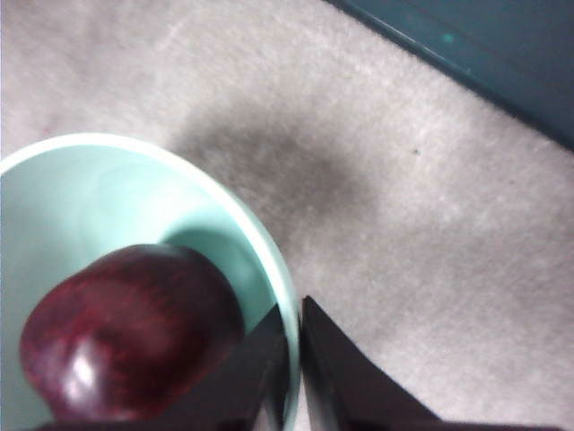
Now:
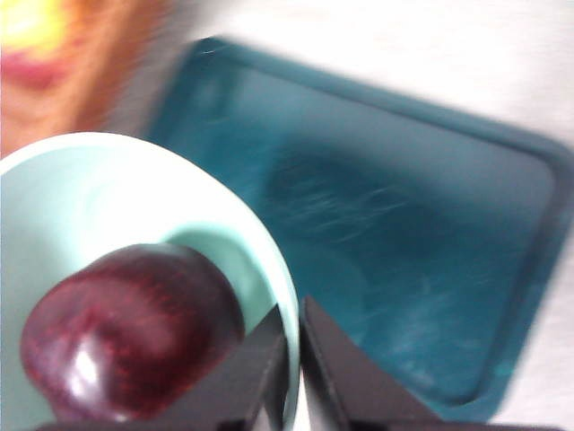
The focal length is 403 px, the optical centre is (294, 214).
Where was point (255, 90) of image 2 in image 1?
out of view
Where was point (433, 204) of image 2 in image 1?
out of view
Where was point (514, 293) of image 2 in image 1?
out of view
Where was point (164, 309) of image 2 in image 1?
moved
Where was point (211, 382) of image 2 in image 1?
on the gripper
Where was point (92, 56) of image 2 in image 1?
out of view
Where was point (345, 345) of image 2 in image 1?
on the gripper
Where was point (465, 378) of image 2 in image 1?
out of view
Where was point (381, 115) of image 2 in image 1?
out of view
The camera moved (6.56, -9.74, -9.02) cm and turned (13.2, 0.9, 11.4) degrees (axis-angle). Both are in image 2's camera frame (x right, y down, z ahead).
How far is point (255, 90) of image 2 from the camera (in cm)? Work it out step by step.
Match in image 1: out of view, so can't triangulate
Estimated depth ≈ 26.8 cm
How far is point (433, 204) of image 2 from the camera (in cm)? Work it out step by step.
Match in image 1: out of view, so can't triangulate
Estimated depth ≈ 23.1 cm
